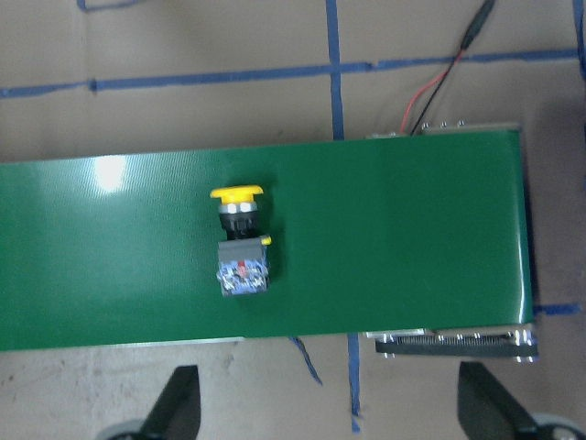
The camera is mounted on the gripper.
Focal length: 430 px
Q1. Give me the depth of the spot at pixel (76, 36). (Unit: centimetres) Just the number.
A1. 41.4

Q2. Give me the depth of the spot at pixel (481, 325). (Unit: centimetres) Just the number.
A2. 33.2

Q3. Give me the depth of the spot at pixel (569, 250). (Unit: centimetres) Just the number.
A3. 40.3

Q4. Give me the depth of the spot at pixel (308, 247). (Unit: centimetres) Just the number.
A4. 33.9

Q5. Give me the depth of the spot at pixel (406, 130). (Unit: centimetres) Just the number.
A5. 40.8

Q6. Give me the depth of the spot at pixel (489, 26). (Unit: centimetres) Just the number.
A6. 40.8

